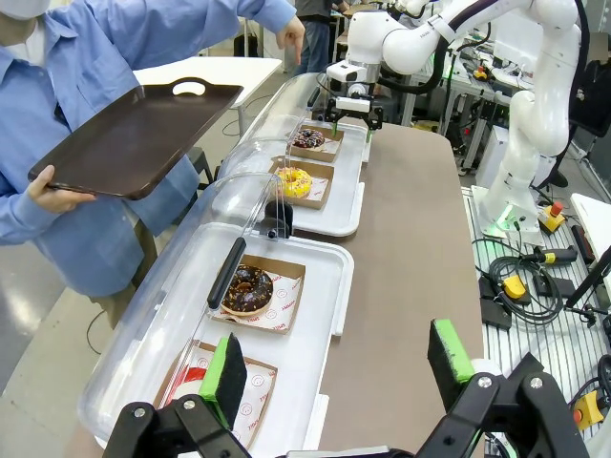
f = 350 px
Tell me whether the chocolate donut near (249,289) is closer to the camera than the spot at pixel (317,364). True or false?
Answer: False
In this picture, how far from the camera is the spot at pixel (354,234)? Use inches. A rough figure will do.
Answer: Depth: 30 inches.
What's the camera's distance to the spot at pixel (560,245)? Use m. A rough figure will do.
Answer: Roughly 1.14 metres from the viewpoint.
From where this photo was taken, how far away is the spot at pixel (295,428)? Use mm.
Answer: Close to 430 millimetres.
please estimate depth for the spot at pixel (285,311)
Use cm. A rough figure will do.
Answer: Maybe 57 centimetres.
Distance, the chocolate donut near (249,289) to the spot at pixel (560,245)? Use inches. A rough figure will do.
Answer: 51 inches
